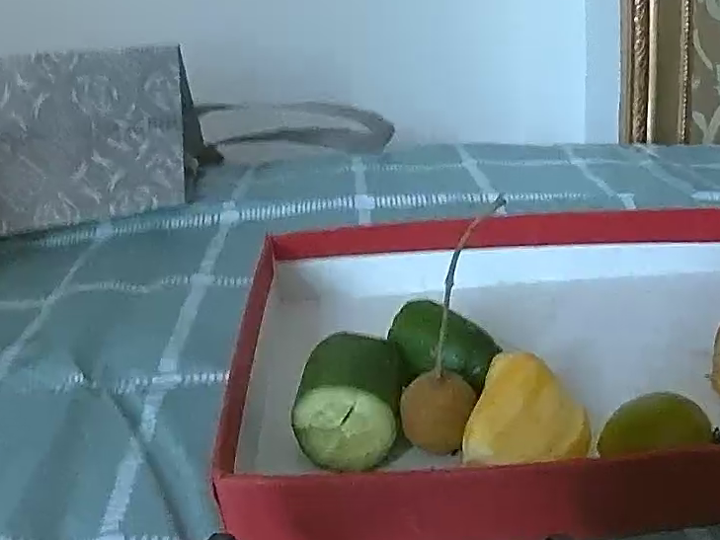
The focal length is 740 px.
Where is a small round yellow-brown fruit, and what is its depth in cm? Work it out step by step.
Pixel: (435, 407)
Edges: (421, 448), (448, 370)
Size in pixels = √((448 − 421)² + (448 − 370)²) = 83 px
True size ≈ 2.6 cm
Depth = focal length × true size ÷ size in pixels = 740 × 2.6 ÷ 83 = 23.2 cm
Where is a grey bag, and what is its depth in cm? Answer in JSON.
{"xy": [40, 140], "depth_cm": 46.2}
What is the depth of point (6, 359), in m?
0.322
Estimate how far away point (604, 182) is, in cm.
53.5
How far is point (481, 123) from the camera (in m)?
0.800
